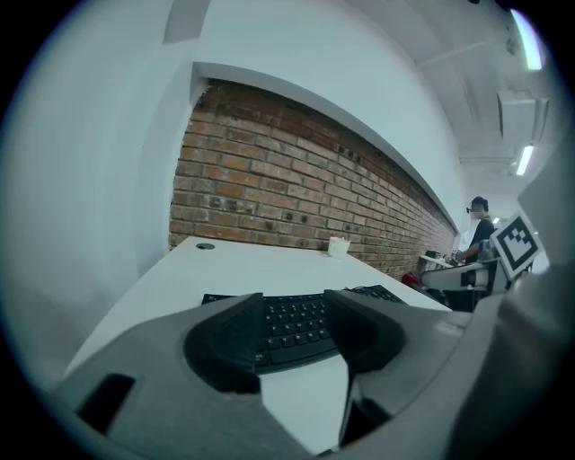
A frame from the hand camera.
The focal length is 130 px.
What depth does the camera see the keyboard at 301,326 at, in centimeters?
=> 17.5
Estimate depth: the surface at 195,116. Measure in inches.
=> 15.5
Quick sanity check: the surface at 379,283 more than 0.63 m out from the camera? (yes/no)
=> No
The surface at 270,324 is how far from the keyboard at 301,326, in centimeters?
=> 4.5
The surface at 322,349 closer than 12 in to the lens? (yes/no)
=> Yes
